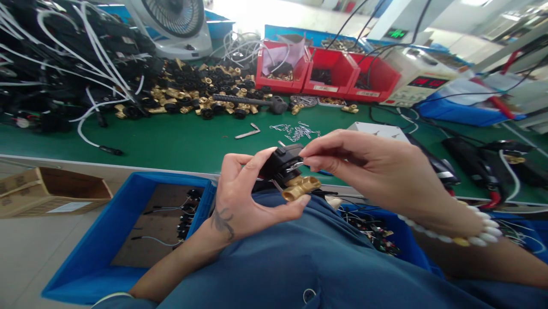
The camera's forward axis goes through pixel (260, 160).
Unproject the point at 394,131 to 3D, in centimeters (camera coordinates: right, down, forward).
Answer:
(31.8, -9.1, 32.2)

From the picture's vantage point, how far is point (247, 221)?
130 millimetres

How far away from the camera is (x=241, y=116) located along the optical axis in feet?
1.240

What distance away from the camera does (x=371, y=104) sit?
51.4cm

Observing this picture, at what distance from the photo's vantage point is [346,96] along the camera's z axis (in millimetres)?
479

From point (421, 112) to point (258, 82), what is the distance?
619 mm

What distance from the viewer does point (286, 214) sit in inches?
5.11

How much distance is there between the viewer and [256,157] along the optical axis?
0.460 feet

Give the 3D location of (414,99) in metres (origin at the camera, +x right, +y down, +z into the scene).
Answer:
(0.552, -0.287, 0.486)

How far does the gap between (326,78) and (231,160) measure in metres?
0.680

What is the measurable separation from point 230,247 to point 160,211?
0.916m

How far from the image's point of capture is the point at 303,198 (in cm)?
13.7

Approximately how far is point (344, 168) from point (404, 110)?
2.212 ft

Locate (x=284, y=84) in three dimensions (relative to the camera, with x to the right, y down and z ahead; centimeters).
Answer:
(7.6, -32.9, 44.4)

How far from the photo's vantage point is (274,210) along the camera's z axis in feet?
0.437

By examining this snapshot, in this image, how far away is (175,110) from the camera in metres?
0.379
